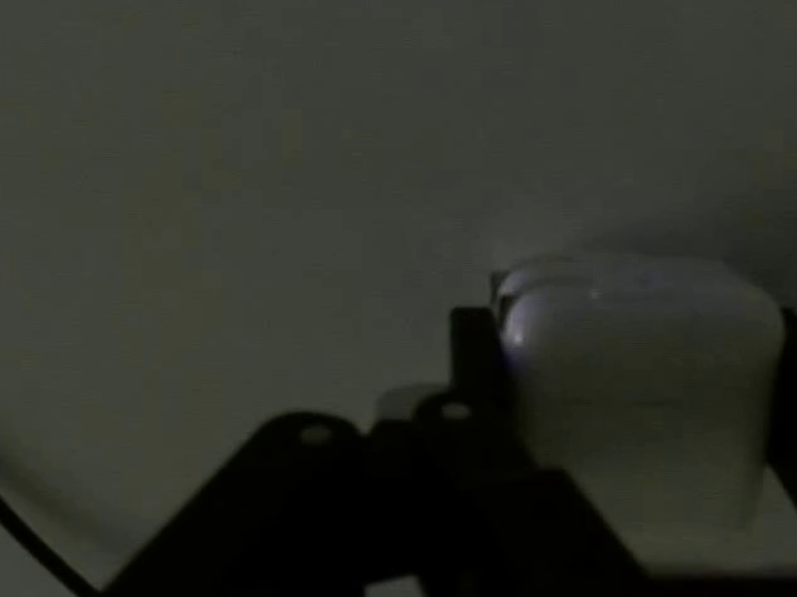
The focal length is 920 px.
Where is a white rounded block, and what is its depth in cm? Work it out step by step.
Location: (644, 398)
Opposite edges: (516, 402), (770, 417)
Apparent span = √((770 − 516)² + (417 − 402)²) = 254 px
Real span ≈ 4.1 cm
Depth = focal length × real span ÷ apparent span = 920 × 4.1 ÷ 254 = 14.9 cm
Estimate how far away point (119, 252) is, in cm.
18.3
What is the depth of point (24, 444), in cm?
20.3
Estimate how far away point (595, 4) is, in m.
0.161
